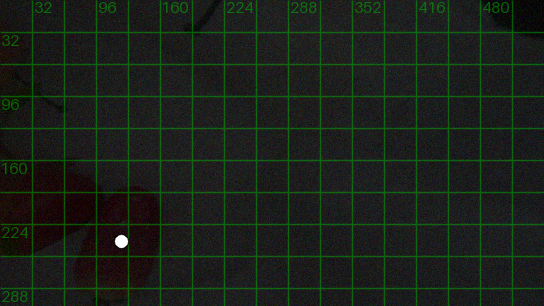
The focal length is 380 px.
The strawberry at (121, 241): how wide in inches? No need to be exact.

Approximately 2 inches.

